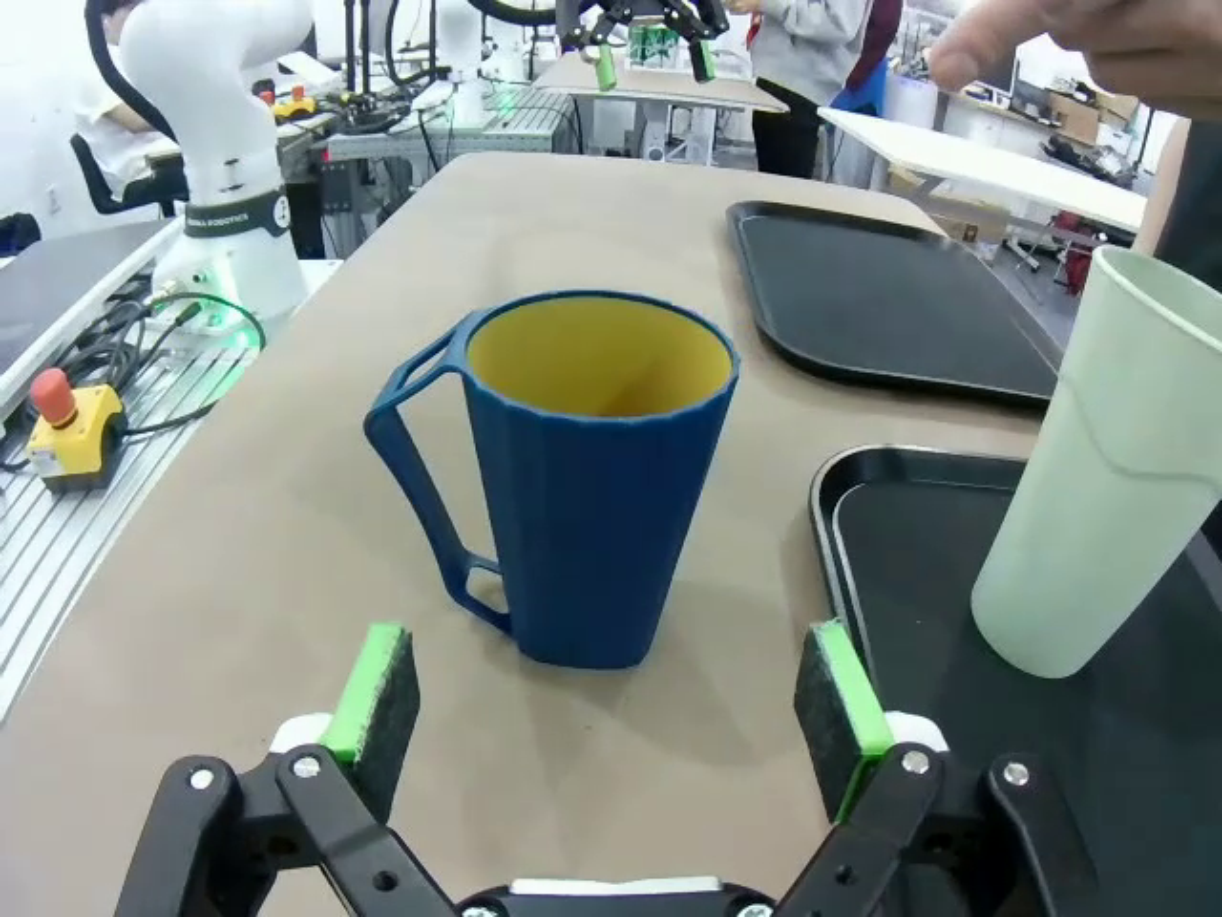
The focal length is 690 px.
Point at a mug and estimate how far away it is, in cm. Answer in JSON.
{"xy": [596, 392], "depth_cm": 23.7}
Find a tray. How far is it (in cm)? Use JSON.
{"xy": [905, 520], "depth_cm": 32.1}
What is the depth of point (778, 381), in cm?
41.6
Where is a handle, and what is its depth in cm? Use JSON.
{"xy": [388, 434], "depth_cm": 20.3}
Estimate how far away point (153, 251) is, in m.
0.78
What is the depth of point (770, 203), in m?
0.66
